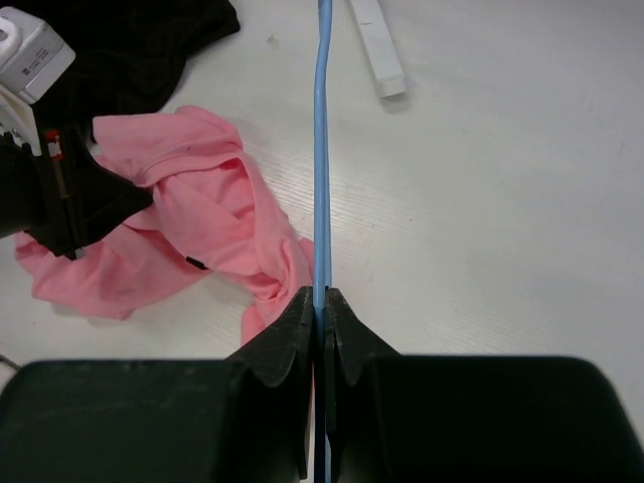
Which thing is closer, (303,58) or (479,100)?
(479,100)

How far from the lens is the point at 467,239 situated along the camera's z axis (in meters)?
0.373

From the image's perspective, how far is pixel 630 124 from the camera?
0.384 m

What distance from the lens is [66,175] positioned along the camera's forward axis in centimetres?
26.1

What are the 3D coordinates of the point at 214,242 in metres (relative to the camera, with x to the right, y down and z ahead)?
(-0.092, 0.002, 0.350)

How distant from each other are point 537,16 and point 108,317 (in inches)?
21.88

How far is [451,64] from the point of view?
42.8cm

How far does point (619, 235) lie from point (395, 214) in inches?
7.93

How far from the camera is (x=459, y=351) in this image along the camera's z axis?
0.347m

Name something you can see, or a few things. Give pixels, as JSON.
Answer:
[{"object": "hanger", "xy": [322, 151]}]

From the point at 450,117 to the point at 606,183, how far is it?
0.159 metres

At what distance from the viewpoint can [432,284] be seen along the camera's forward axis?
36.6cm

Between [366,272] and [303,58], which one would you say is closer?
[366,272]

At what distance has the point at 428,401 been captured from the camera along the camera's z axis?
0.104ft

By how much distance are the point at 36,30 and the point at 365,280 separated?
0.297 m

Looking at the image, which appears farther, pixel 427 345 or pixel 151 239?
pixel 151 239

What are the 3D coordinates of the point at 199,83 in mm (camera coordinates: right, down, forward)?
(-140, -185, 466)

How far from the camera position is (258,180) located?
369mm
